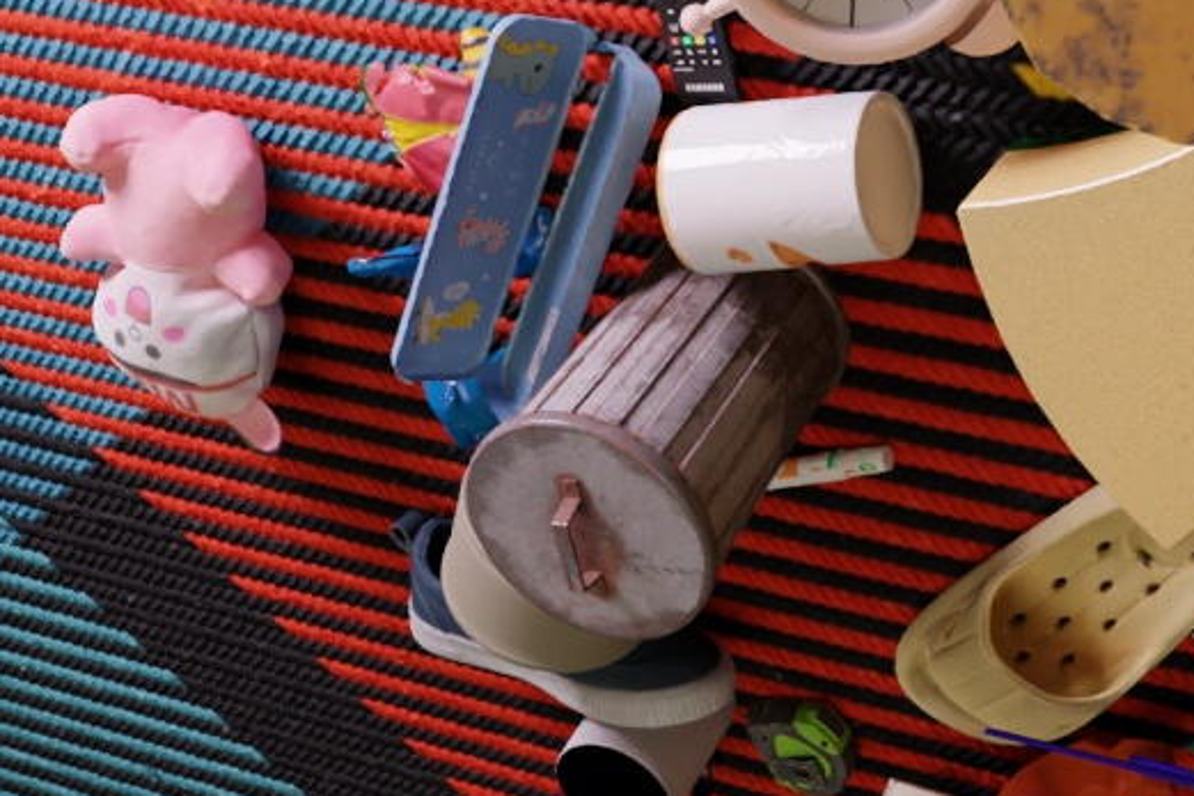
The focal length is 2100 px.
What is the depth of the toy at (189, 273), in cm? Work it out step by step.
Opposite edges: (187, 107), (187, 415)
Actual size parallel to the image plane ≈ 17.9 cm
Apparent size = 415 − 107 = 308 px
Depth = focal length × actual size ÷ apparent size = 2100 × 17.9 ÷ 308 = 122.0 cm
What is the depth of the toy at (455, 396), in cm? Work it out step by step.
Opposite edges: (543, 207), (460, 448)
Actual size parallel to the image plane ≈ 14.3 cm
Apparent size = √((543 − 460)² + (448 − 207)²) = 255 px
Depth = focal length × actual size ÷ apparent size = 2100 × 14.3 ÷ 255 = 117.8 cm
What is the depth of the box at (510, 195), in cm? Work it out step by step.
Opposite edges: (589, 31), (453, 434)
Actual size parallel to the image plane ≈ 21.6 cm
Apparent size = √((589 − 453)² + (434 − 31)²) = 425 px
Depth = focal length × actual size ÷ apparent size = 2100 × 21.6 ÷ 425 = 106.7 cm
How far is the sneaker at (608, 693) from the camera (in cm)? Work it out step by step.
Opposite edges: (391, 535), (735, 690)
Actual size parallel to the image plane ≈ 22.8 cm
Apparent size = √((735 − 391)² + (690 − 535)²) = 377 px
Depth = focal length × actual size ÷ apparent size = 2100 × 22.8 ÷ 377 = 127.0 cm
